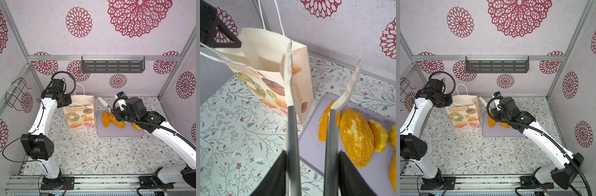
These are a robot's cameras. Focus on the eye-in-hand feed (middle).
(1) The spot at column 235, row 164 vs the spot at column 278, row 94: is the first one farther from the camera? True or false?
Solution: True
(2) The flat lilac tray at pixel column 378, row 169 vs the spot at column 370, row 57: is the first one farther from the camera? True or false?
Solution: False
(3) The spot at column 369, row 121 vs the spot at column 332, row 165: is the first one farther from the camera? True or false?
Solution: True
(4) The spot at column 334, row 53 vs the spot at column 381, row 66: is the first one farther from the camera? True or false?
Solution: True
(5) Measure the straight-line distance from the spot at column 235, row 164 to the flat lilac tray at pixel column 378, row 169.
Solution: Approx. 48.0 centimeters
